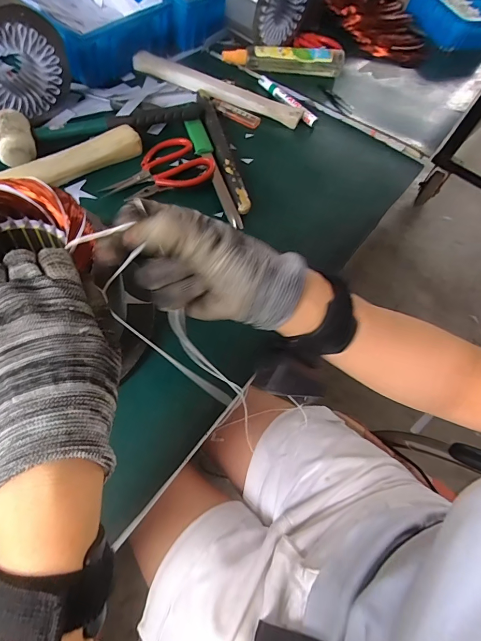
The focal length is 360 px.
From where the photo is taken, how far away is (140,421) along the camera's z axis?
1.047ft

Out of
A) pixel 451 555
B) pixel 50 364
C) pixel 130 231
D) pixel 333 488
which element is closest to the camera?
pixel 50 364

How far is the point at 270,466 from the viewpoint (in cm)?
49.4

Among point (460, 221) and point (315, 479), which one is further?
point (460, 221)

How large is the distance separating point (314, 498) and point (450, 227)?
1.499 meters

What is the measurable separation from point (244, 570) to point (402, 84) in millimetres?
834

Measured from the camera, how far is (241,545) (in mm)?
436

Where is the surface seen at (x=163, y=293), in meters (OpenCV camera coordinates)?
(-0.056, -0.020, 0.246)

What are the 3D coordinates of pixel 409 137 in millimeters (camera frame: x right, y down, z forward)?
(271, -302, 602)

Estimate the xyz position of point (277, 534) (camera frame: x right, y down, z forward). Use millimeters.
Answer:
(38, 245, 438)

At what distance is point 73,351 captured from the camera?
18.0 centimetres

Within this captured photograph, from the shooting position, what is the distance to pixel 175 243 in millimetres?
221

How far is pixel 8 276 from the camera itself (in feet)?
0.628

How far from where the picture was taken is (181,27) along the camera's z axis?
585 millimetres

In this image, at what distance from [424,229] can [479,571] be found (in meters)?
1.559

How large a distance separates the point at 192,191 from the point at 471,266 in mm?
1445

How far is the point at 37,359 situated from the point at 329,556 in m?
0.342

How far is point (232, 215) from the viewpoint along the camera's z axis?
17.46 inches

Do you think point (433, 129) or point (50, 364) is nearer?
point (50, 364)

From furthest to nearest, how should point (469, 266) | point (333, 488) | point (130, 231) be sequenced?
point (469, 266)
point (333, 488)
point (130, 231)

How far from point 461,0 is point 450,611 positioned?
1.197 meters

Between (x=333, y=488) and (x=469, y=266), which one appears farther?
(x=469, y=266)

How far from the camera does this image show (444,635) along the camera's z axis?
0.702 feet
